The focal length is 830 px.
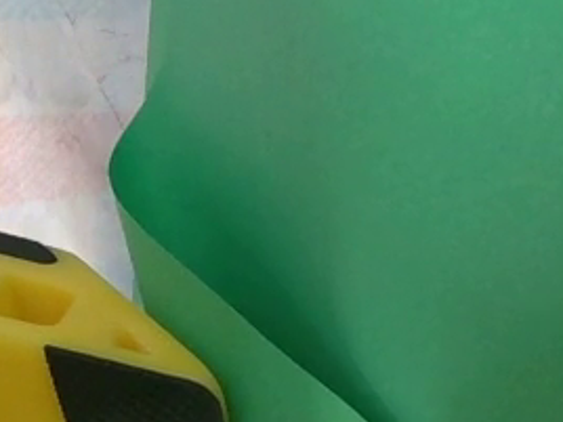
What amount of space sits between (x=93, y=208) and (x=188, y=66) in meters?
0.05

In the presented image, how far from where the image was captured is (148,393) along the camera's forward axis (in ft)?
0.35

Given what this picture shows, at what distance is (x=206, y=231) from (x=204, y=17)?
3.1cm

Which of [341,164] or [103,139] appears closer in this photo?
[341,164]

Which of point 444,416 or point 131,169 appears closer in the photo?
point 444,416

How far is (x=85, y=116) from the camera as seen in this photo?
0.554 ft

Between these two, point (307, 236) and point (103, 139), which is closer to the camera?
point (307, 236)

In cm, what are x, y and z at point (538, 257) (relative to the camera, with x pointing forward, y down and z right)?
(7.6, 0.4, 2.5)

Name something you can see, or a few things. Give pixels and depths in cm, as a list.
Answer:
- paper (488,72): 7.9 cm

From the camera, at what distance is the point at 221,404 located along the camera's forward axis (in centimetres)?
10.7

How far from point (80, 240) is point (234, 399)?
76mm

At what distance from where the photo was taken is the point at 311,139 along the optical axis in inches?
4.08

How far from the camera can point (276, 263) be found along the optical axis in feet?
0.37

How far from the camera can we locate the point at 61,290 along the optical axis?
119 mm

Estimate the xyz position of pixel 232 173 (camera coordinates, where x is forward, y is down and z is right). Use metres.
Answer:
(0.120, -0.005, -0.007)

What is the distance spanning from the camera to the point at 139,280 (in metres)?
0.14

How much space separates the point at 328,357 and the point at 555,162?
0.04m

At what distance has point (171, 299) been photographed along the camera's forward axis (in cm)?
12.9
